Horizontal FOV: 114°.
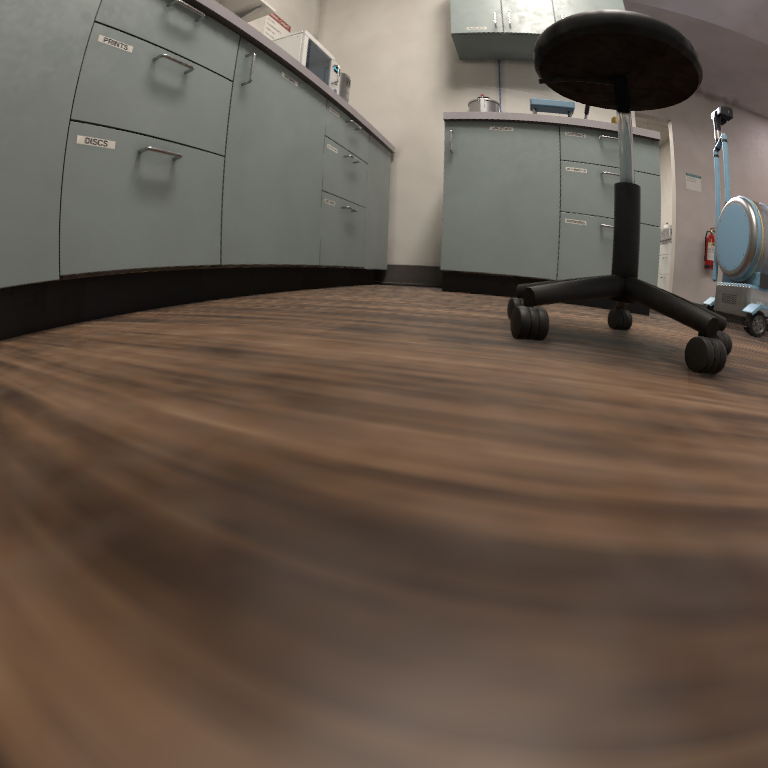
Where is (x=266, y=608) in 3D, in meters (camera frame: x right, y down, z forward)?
(-0.031, 0.059, 0.087)

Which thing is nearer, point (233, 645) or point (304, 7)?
point (233, 645)

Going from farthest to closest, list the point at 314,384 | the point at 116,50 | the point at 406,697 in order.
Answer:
the point at 116,50
the point at 314,384
the point at 406,697

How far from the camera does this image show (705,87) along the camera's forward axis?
2.386 meters

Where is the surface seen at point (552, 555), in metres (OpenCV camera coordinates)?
(0.055, 0.056, 0.110)

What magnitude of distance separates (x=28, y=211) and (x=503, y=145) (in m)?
1.781

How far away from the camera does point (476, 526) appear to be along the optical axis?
0.127 m

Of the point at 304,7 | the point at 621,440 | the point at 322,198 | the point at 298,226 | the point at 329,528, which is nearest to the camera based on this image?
the point at 329,528

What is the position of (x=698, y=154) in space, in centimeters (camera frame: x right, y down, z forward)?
(362.5, -264.5, 284.6)

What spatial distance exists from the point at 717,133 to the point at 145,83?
8.403 feet

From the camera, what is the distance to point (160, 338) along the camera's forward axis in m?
0.463

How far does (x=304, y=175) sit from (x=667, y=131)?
20.070 ft

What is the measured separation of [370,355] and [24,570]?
1.108 feet

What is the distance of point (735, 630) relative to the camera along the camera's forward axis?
6.2 centimetres

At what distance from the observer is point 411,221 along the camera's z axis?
7.341 ft

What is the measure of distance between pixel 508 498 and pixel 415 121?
255.0cm

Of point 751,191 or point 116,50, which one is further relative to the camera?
point 751,191

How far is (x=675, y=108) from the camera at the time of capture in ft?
9.081

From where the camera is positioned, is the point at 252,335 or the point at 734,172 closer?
the point at 252,335

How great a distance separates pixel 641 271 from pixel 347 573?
187.6 cm

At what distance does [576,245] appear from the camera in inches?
59.85

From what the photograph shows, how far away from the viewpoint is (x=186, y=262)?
86.7 centimetres

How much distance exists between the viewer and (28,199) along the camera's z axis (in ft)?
1.408
